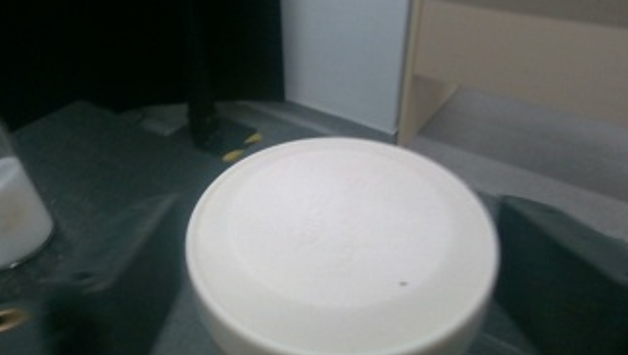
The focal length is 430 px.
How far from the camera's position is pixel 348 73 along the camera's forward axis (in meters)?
1.802

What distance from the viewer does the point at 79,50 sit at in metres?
1.327

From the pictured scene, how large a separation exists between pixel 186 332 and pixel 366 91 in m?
1.633

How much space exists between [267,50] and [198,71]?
365 mm

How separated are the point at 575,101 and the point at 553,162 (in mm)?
435

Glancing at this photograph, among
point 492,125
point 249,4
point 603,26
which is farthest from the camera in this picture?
point 492,125

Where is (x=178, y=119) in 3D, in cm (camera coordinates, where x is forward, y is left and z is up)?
(177.9, 56.5, 24.2)

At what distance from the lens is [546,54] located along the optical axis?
1.348 metres

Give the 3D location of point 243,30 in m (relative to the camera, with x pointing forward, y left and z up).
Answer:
(1.763, 0.287, 0.600)

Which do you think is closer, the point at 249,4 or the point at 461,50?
the point at 461,50

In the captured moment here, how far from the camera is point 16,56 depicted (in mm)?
1178

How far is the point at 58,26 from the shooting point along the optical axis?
124.9cm

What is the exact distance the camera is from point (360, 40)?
5.526 feet

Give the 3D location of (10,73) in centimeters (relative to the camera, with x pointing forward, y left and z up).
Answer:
(117.7, 85.2, 29.2)

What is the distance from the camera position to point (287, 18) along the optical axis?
1.837m

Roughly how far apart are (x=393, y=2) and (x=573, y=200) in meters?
0.951

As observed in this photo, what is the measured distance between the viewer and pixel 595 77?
4.280 ft

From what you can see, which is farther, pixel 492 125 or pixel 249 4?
pixel 492 125

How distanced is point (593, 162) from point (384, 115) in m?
0.842

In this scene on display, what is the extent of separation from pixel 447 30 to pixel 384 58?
259mm

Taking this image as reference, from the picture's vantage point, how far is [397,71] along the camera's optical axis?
1661mm

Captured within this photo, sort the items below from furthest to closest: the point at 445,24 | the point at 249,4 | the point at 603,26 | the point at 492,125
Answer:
the point at 492,125 > the point at 249,4 > the point at 445,24 > the point at 603,26
